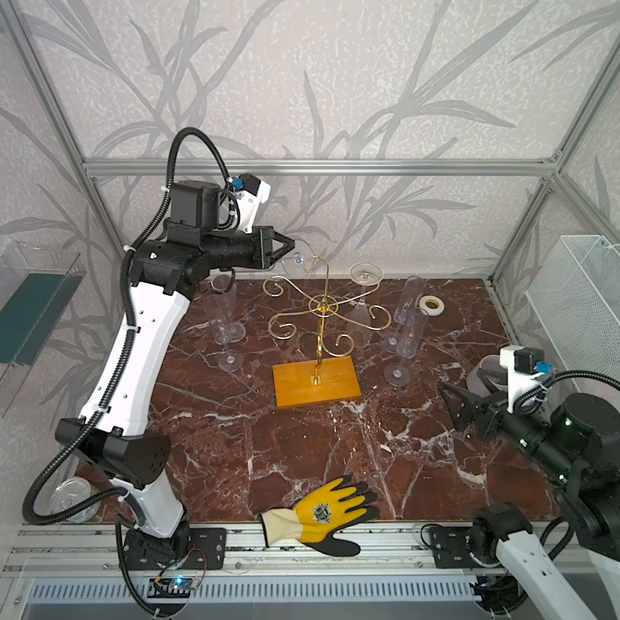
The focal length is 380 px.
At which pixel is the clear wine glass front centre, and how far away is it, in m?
(407, 316), 1.001 m
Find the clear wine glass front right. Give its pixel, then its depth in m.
(397, 373), 1.001 m
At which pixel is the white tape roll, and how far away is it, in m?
(436, 312), 1.152 m
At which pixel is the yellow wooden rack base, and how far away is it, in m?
(305, 382), 0.982 m
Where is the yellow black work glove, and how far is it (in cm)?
(343, 502), 79.5 cm
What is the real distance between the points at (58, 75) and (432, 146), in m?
0.869
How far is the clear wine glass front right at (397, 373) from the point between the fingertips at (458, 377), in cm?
36.0
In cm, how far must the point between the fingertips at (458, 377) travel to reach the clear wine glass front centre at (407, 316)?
36.9
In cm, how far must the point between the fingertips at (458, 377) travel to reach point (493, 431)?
10.6
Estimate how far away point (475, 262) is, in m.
1.248
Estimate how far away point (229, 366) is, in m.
1.029
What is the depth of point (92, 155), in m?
0.954
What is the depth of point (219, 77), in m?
0.831
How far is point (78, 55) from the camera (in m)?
0.787
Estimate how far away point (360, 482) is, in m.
0.838
